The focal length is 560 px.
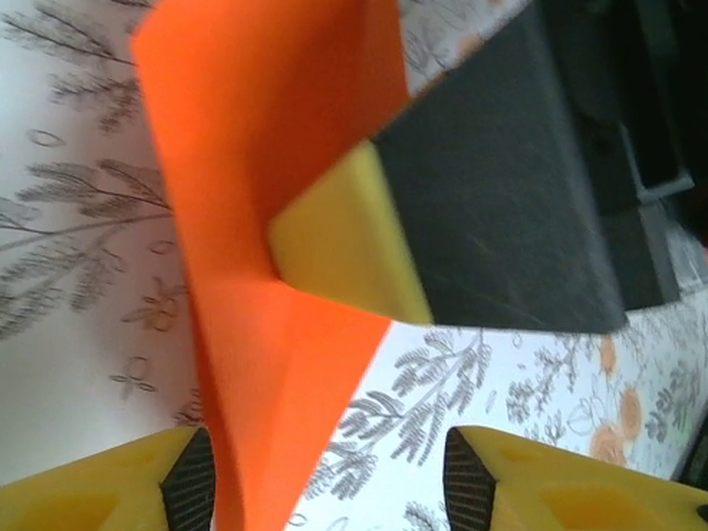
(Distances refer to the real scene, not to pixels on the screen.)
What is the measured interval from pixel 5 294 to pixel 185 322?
1.69 inches

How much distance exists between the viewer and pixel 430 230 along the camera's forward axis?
10.0cm

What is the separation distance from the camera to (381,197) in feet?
0.325

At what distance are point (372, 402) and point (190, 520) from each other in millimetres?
109

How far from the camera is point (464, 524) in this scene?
84mm

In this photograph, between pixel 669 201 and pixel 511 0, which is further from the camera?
pixel 511 0

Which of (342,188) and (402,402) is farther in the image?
(402,402)

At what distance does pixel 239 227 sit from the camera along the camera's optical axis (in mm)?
127

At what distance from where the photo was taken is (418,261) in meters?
0.101

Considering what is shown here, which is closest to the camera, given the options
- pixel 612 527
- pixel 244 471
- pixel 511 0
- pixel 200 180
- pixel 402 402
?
pixel 612 527

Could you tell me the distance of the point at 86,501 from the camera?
71 mm

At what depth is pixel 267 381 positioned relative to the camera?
0.468 feet

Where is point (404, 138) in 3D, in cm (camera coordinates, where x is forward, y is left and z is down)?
(9.7, -0.9, -2.2)

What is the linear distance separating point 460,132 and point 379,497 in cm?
13.0

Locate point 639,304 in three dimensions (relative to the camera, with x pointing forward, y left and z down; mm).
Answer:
(106, -52, 7)

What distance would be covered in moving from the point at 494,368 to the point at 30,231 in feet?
0.592

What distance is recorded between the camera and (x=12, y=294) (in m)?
0.115

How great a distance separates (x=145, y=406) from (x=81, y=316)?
27 mm

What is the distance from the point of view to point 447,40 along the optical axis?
24.4 centimetres

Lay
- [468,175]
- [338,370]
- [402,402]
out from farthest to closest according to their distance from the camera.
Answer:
1. [402,402]
2. [338,370]
3. [468,175]

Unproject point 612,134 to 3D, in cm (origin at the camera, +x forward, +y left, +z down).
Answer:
(9.9, -4.5, -2.3)

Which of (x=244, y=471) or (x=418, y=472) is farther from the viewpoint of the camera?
(x=418, y=472)

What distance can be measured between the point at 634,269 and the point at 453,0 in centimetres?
19.1
